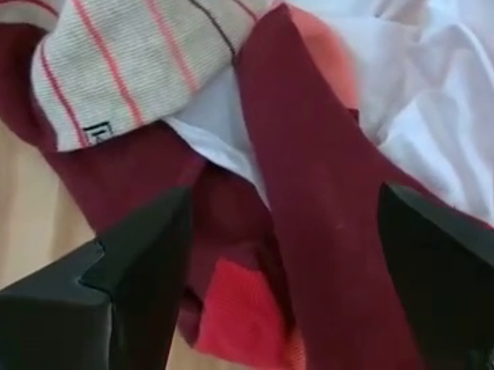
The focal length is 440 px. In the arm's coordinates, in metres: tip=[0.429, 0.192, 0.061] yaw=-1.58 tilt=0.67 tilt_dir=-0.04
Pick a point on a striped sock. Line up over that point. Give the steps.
Striped sock: pixel (115, 4)
Where the gripper would land: (273, 218)
Gap right in the picture ≈ -0.048 m
Gap up in the picture ≈ 0.059 m
Picture right, in the arm's axes = (cos(yaw), sin(yaw)) = (cos(-1.58), sin(-1.58)) = (-0.009, -1.000)
Picture up, in the arm's axes = (-sin(yaw), cos(yaw)) = (1.000, -0.009)
Move = gap right * picture right + gap up * picture up = -0.048 * (-0.009, -1.000) + 0.059 * (1.000, -0.009) = (0.059, 0.047) m
New position = tip + move = (0.429, 0.192) + (0.059, 0.047) = (0.488, 0.239) m
Distance to move = sqrt(0.059^2 + 0.047^2) = 0.075 m
Lined up to begin with (within 0.02 m)? 0.075 >= 0.02, so no
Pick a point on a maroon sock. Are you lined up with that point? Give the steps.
Maroon sock: pixel (305, 194)
Where the gripper would land: (273, 218)
Gap right in the picture ≈ 0.010 m
Gap up in the picture ≈ 0.007 m
Picture right, in the arm's axes = (cos(yaw), sin(yaw)) = (cos(-1.58), sin(-1.58)) = (-0.009, -1.000)
Picture up, in the arm's axes = (-sin(yaw), cos(yaw)) = (1.000, -0.009)
Move = gap right * picture right + gap up * picture up = 0.010 * (-0.009, -1.000) + 0.007 * (1.000, -0.009) = (0.007, -0.010) m
New position = tip + move = (0.429, 0.192) + (0.007, -0.010) = (0.436, 0.182) m
Distance to move = sqrt(0.007^2 + (-0.010)^2) = 0.012 m
Lined up (within 0.02 m)? 0.012 < 0.02, so yes
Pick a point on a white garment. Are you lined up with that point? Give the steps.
White garment: pixel (481, 114)
Where the gripper would land: (273, 218)
Gap right in the picture ≈ 0.068 m
Gap up in the picture ≈ 0.033 m
Picture right, in the arm's axes = (cos(yaw), sin(yaw)) = (cos(-1.58), sin(-1.58)) = (-0.009, -1.000)
Picture up, in the arm's axes = (-sin(yaw), cos(yaw)) = (1.000, -0.009)
Move = gap right * picture right + gap up * picture up = 0.068 * (-0.009, -1.000) + 0.033 * (1.000, -0.009) = (0.032, -0.068) m
New position = tip + move = (0.429, 0.192) + (0.032, -0.068) = (0.461, 0.124) m
Distance to move = sqrt(0.032^2 + (-0.068)^2) = 0.075 m
Lined up (within 0.02 m)? 0.075 >= 0.02, so no
